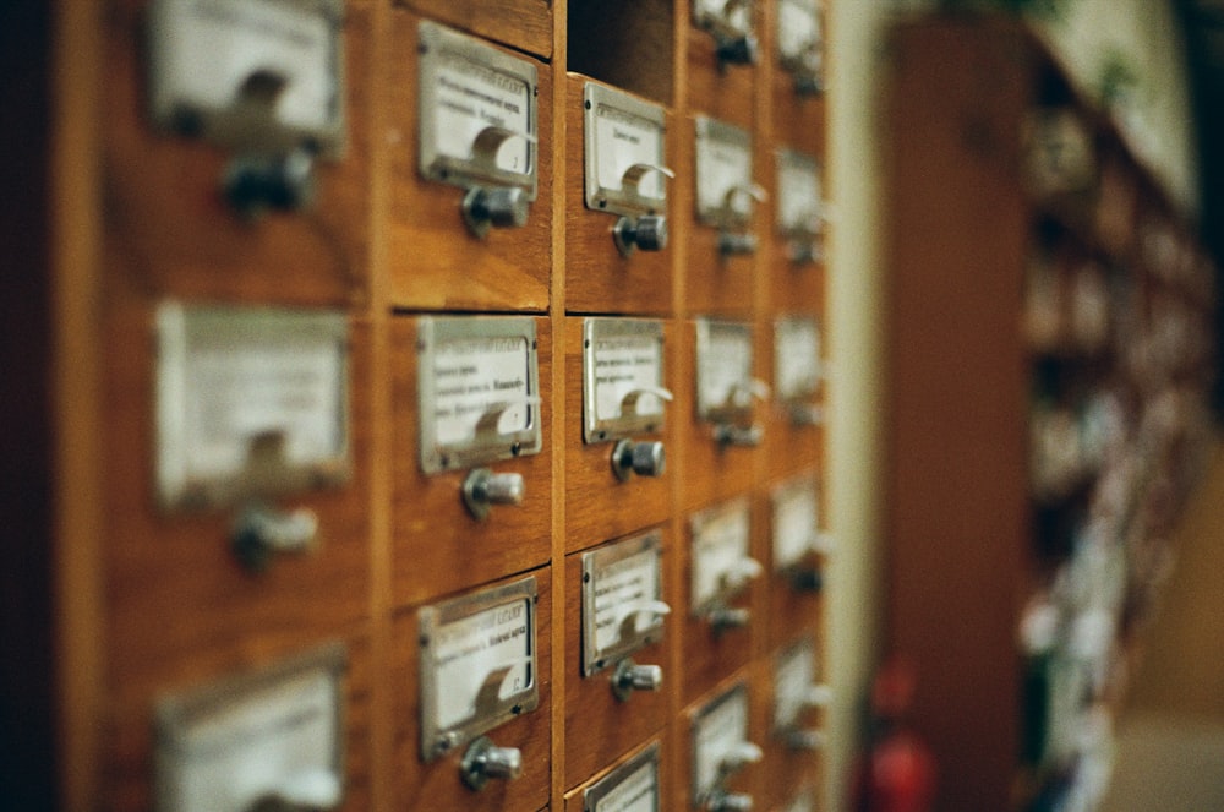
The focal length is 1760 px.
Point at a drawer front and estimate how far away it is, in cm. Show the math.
Location: (437, 207)
Opposite edges: (405, 11), (486, 308)
Apparent size = √((486 − 405)² + (308 − 11)²) = 308 px
True size ≈ 12.8 cm
Distance = focal length × true size / apparent size = 1760 × 12.8 / 308 = 73.1 cm
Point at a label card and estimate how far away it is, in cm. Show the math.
Location: (249, 402)
Opposite edges: (158, 500), (334, 314)
Apparent size = √((334 − 158)² + (500 − 314)²) = 256 px
True size ≈ 9.3 cm
Distance = focal length × true size / apparent size = 1760 × 9.3 / 256 = 63.9 cm
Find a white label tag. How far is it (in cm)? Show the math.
Location: (481, 659)
Opposite edges: (435, 721), (530, 600)
Apparent size = √((530 − 435)² + (721 − 600)²) = 154 px
True size ≈ 6.7 cm
Distance = focal length × true size / apparent size = 1760 × 6.7 / 154 = 76.6 cm
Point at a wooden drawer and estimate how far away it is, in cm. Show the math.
Location: (195, 550)
Opposite edges: (147, 304), (246, 657)
Apparent size = √((246 − 147)² + (657 − 304)²) = 367 px
True size ≈ 12.9 cm
Distance = focal length × true size / apparent size = 1760 × 12.9 / 367 = 61.9 cm
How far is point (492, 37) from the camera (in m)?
0.773
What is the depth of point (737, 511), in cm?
103.1
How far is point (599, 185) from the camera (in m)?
0.857
